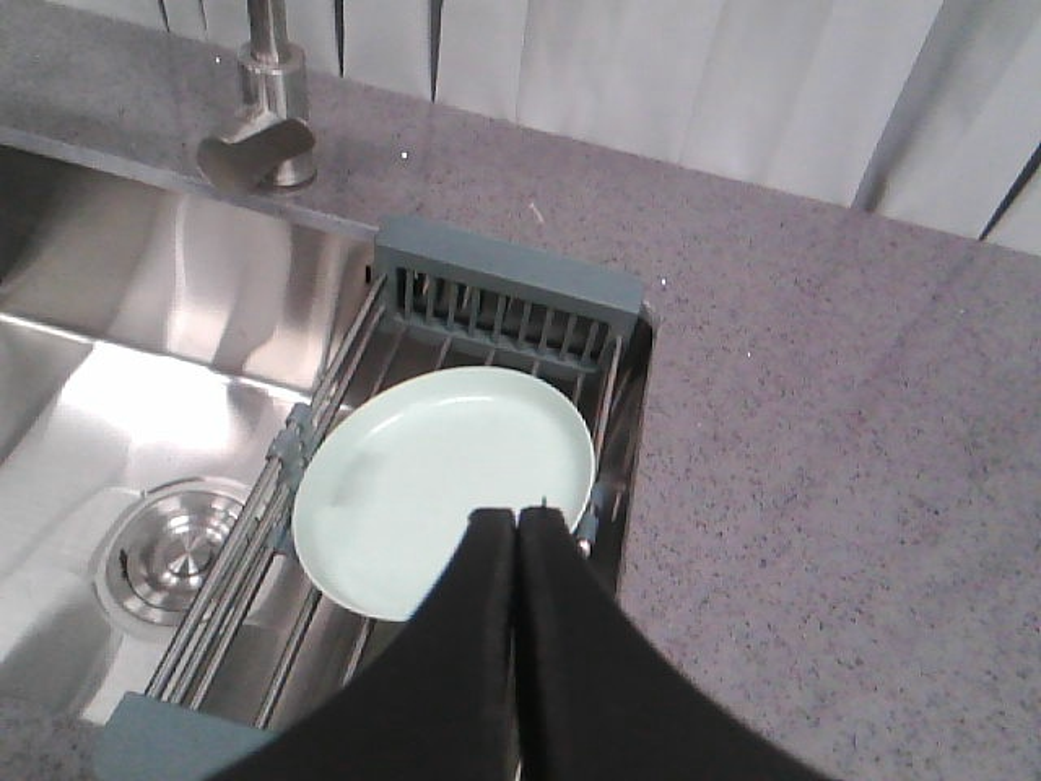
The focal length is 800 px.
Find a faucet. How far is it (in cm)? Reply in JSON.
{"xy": [262, 150], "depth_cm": 50.8}
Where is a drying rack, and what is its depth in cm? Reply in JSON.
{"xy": [485, 301], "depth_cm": 58.1}
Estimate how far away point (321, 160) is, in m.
0.617
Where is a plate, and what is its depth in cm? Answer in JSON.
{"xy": [449, 443], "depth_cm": 51.5}
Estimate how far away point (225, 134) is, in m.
0.532
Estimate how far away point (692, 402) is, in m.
0.504
